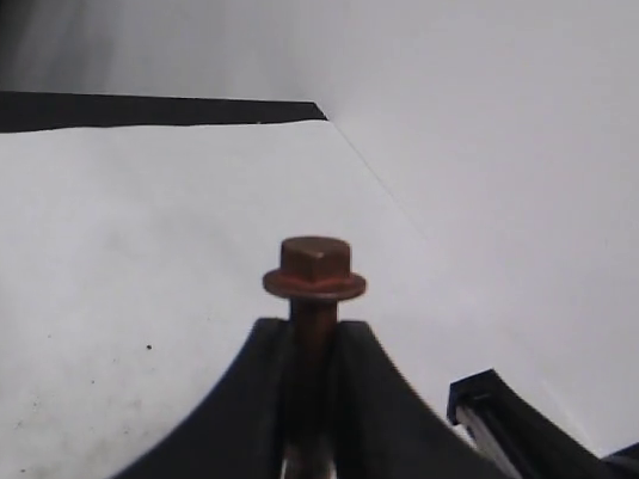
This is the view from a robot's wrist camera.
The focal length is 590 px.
Operator: What's the distance to the surface at [92, 44] from the camera position?
Robot: 114.6 cm.
Operator: What's the distance to the surface at [75, 301] from the camera position?
Robot: 42.7 cm.
Operator: What's the distance to the surface at [527, 362] from the camera position?
Robot: 75.9 cm.
Operator: What's the distance to the surface at [108, 200] from the camera position?
Robot: 50.5 cm.
Operator: What's the distance to the surface at [613, 157] from the camera position?
Robot: 64.7 cm.
Operator: What's the distance to the surface at [14, 244] from the camera position?
Robot: 42.5 cm.
Operator: For this image, determine the depth of the surface at [84, 433].
Robot: 37.6 cm.
Operator: Calculate the distance from the surface at [14, 244] to the surface at [84, 433].
Robot: 14.7 cm.
